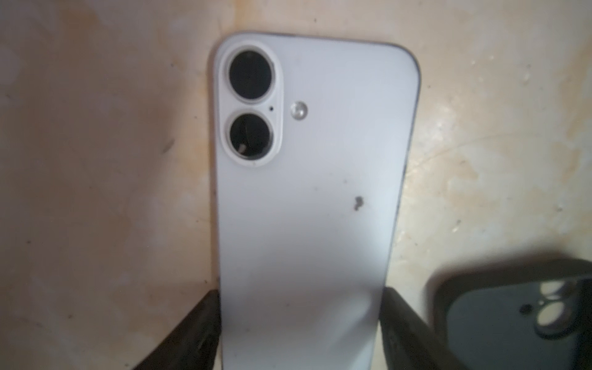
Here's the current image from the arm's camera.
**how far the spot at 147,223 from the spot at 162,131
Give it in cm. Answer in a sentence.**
The real-world distance between the spot at 147,223 and the spot at 162,131 is approximately 3.7 centimetres.

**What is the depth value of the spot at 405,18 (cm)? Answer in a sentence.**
The spot at 405,18 sits 7.2 centimetres from the camera.

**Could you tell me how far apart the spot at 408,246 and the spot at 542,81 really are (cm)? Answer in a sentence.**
In the real scene, the spot at 408,246 and the spot at 542,81 are separated by 7.8 centimetres, point to point.

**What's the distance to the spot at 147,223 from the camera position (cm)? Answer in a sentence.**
The spot at 147,223 is at a depth of 8.6 centimetres.

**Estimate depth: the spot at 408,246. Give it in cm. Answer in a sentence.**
In this image, the depth of the spot at 408,246 is roughly 9.3 centimetres.

